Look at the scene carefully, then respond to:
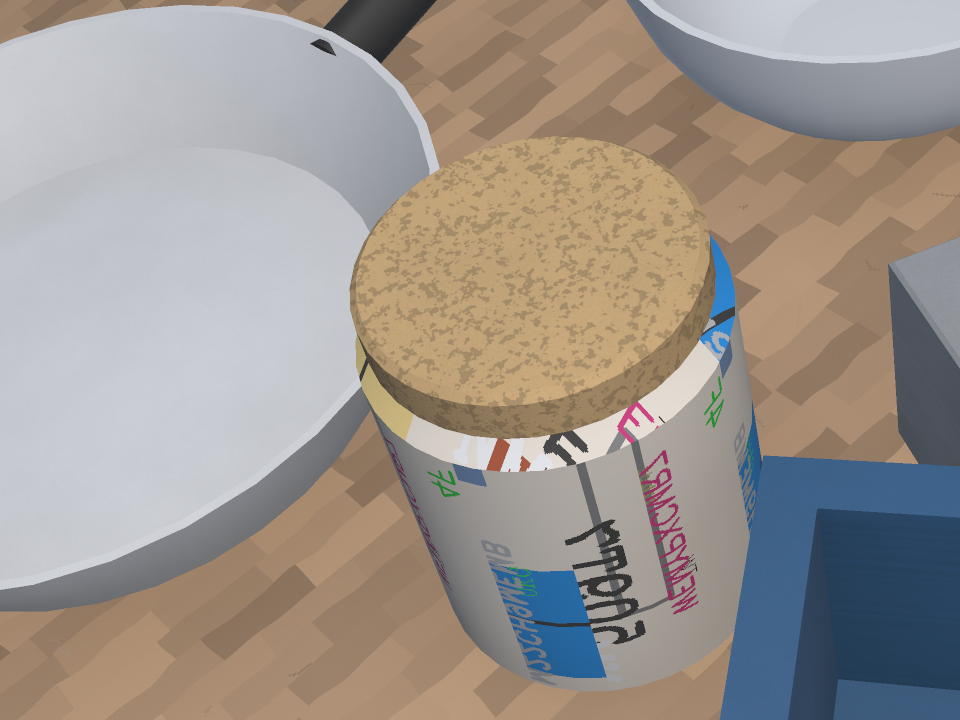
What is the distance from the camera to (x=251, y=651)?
1.584 ft

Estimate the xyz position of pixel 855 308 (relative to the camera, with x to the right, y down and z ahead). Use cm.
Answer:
(10.9, -1.5, 51.6)

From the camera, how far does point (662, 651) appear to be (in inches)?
17.11

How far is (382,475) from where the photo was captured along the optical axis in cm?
51.3

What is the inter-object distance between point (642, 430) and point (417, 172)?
184mm

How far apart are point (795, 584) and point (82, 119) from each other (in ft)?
1.152

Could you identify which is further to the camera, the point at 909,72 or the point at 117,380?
the point at 117,380

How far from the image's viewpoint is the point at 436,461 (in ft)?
1.268

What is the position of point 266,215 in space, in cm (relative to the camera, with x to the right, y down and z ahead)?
(-7.1, -4.8, 59.1)

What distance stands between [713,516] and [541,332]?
0.228ft

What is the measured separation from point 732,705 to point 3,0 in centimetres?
48.4

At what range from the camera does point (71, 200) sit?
61.8 centimetres

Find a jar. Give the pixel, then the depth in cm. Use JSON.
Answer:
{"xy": [565, 406], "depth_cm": 36.7}

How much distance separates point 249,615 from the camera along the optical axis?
491 millimetres

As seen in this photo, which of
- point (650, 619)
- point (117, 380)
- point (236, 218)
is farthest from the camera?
point (236, 218)

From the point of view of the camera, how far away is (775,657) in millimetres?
362

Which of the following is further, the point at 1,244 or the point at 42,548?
the point at 1,244

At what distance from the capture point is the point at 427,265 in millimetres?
396
